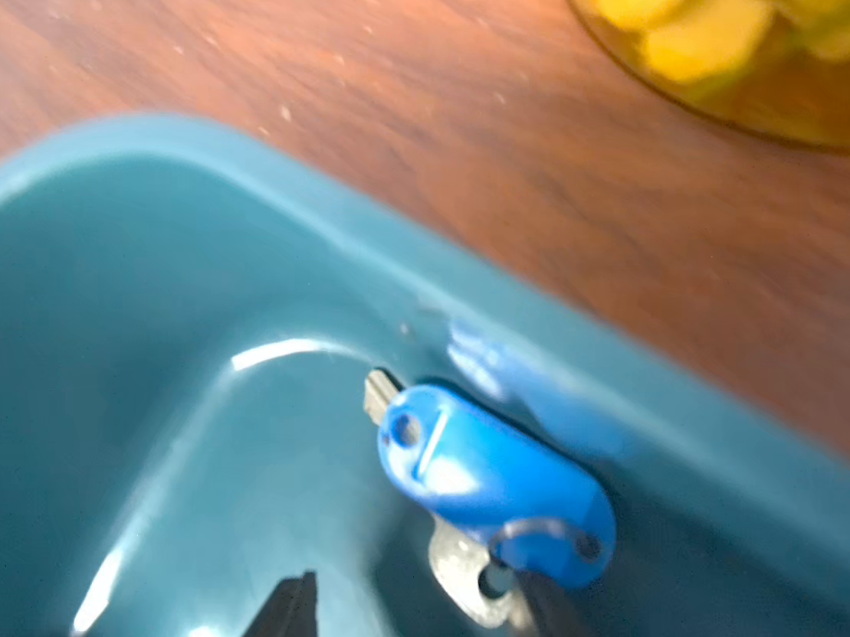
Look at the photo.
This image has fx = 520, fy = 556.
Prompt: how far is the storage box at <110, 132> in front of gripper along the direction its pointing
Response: 14 millimeters

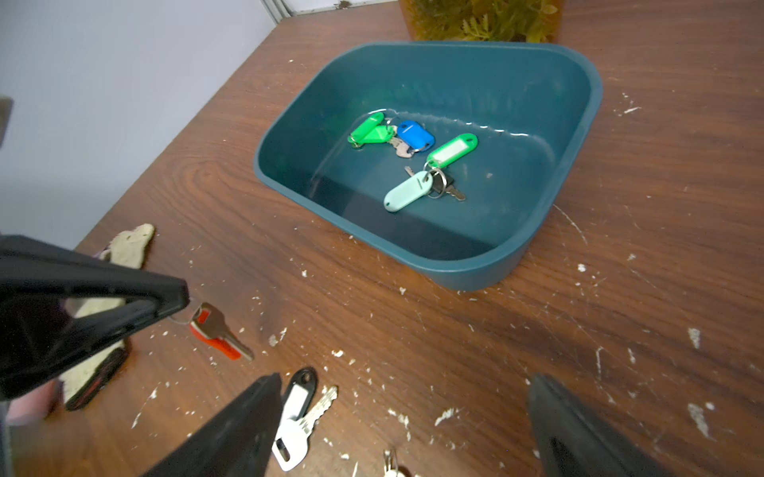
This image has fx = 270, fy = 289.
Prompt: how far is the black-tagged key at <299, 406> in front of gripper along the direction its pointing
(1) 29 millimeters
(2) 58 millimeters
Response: 2

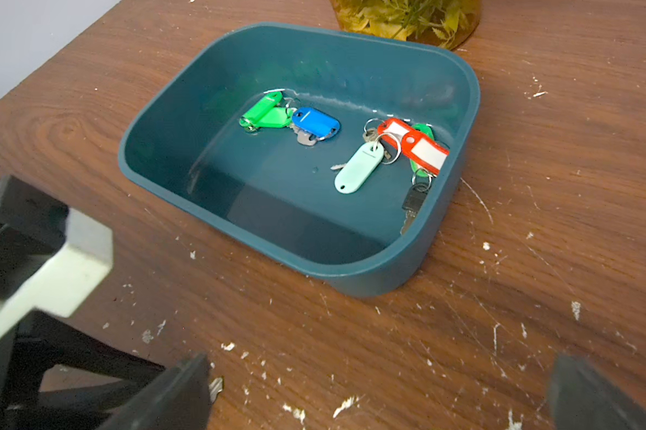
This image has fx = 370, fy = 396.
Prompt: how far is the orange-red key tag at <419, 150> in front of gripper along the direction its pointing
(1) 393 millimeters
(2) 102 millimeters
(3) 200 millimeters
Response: 3

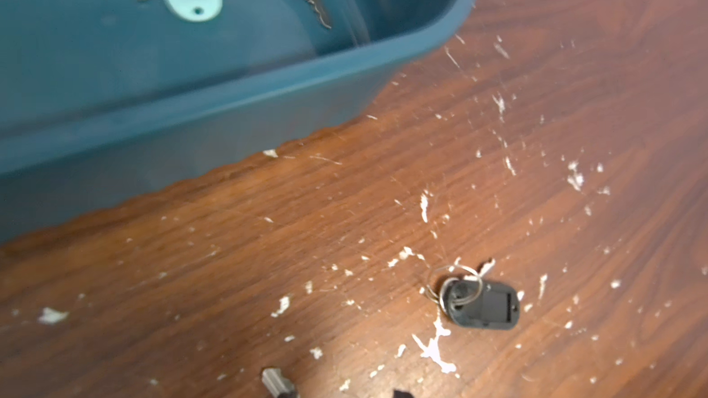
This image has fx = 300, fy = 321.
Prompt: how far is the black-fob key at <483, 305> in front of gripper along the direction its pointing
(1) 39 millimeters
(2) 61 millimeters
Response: 2

